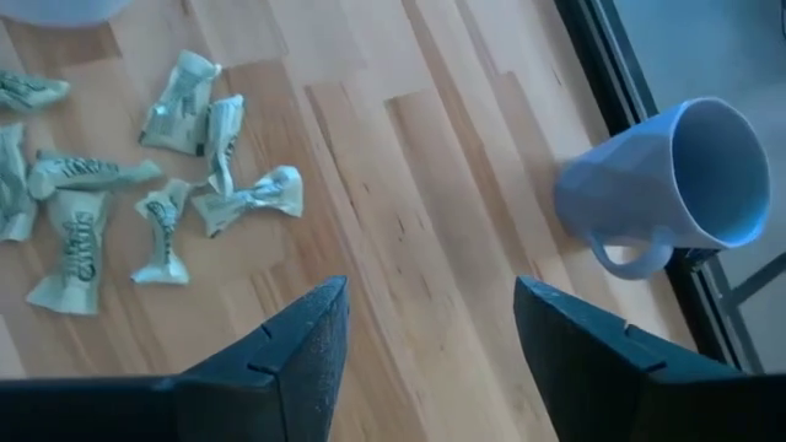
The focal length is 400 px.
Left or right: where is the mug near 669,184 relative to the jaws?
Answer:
Right
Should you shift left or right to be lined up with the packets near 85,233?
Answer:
Left
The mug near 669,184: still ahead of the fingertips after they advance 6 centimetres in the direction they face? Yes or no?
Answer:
Yes
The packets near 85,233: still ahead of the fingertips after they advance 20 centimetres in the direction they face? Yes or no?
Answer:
No
